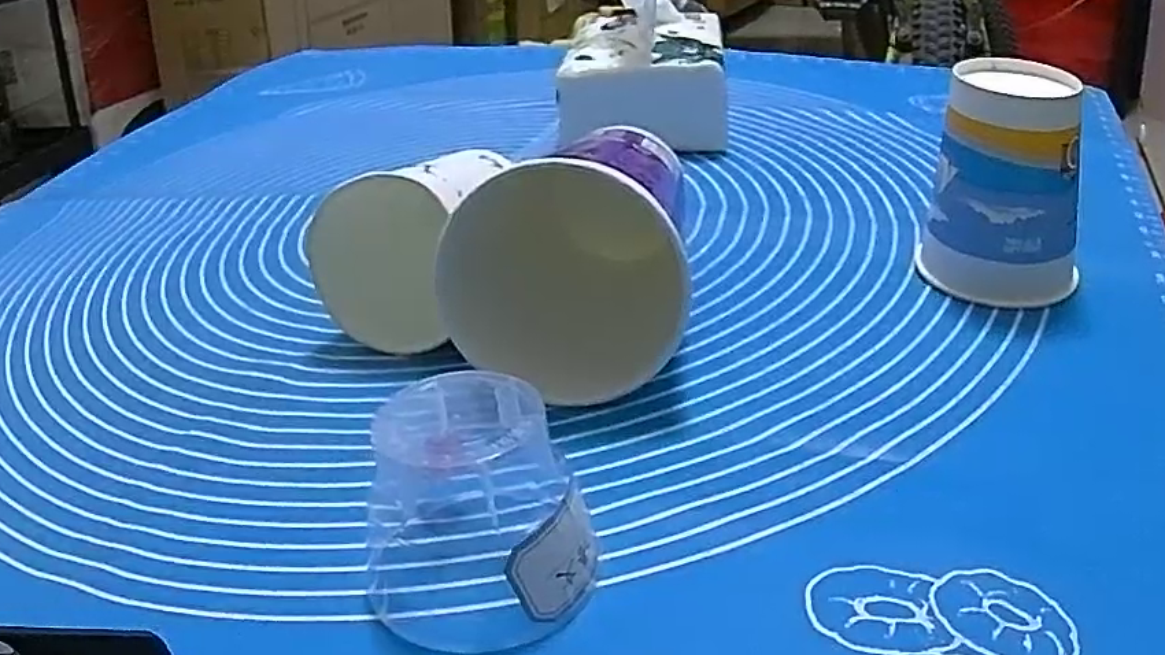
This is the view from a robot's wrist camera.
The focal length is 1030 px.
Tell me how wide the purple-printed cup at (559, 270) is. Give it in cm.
About 7.9 cm.
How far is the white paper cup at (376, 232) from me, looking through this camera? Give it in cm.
34.2 cm, roughly.
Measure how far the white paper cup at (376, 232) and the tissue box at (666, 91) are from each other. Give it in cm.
Roughly 22.6 cm.
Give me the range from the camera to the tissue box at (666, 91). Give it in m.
0.513 m.
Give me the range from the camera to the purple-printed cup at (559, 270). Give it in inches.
It's roughly 12.2 in from the lens.
